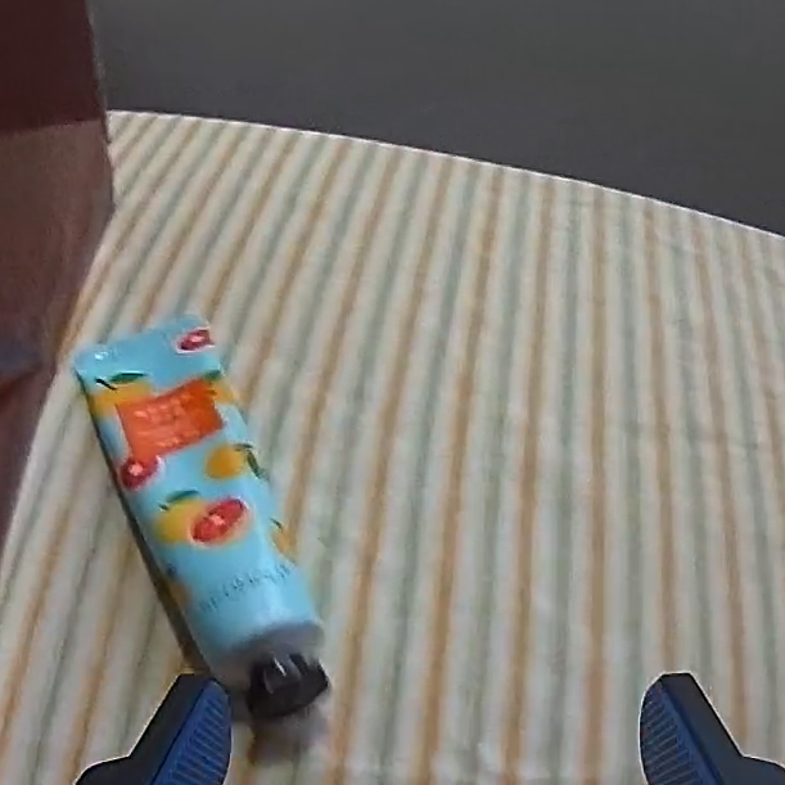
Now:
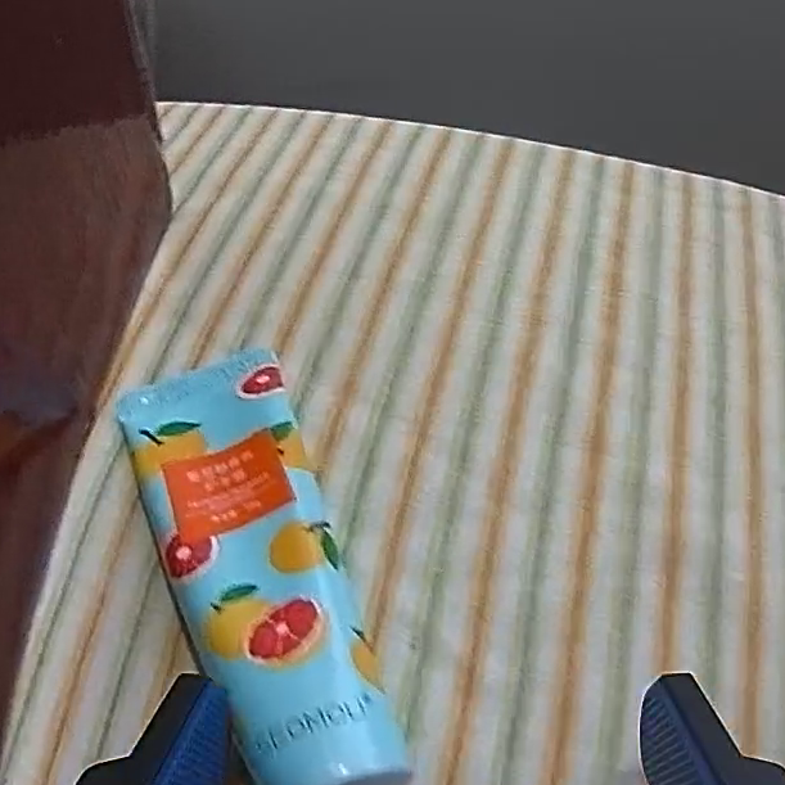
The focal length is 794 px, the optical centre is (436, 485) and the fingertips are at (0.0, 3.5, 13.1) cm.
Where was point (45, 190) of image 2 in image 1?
[16, 184]
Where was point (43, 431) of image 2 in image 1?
[10, 381]
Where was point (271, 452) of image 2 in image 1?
[205, 394]
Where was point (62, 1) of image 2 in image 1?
[45, 28]
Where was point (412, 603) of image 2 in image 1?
[320, 508]
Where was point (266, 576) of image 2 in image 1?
[203, 483]
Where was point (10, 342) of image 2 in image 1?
out of view
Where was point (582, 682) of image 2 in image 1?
[459, 566]
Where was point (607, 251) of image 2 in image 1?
[478, 238]
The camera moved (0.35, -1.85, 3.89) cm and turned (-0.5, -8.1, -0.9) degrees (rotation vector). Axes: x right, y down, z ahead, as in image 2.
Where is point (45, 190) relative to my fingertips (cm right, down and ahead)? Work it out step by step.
In image 1: (16, 184)
Lens distortion: too large to triangulate
Depth by eye: about 13.0 cm
Right of the camera: about -7.4 cm
Down from the camera: about -5.6 cm
Offset = (right, down, depth) - fingertips = (-7.4, -5.6, 13.0) - (0.0, 3.5, 13.1) = (-7.4, -9.1, -0.1) cm
Between the fingers? no
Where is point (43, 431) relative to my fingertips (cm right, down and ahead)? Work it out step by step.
In image 1: (10, 381)
Lens distortion: too large to triangulate
Depth by eye: about 14.4 cm
Right of the camera: about -7.8 cm
Down from the camera: about -1.1 cm
Offset = (right, down, depth) - fingertips = (-7.8, -1.1, 14.4) - (0.0, 3.5, 13.1) = (-7.8, -4.6, 1.3) cm
Between the fingers? no
